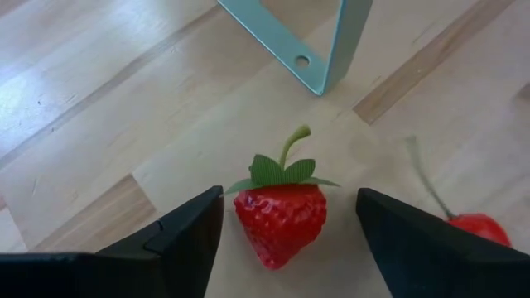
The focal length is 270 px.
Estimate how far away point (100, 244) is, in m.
0.111
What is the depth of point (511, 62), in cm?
12.3
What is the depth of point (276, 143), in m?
0.119
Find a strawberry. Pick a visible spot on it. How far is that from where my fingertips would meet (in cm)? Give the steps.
Where the fingertips would meet: pixel (292, 198), depth ≈ 11.0 cm
Strawberry: pixel (281, 217), depth ≈ 8.3 cm
Forward = object depth − fingertip depth = 8.3 − 11.0 = -2.7 cm
Right of the fingertips ≈ -0.6 cm
Down from the fingertips ≈ 0.1 cm
Distance = √(forward² + right² + down²) = √((-2.7)² + (-0.6)² + 0.1²) = 2.8 cm
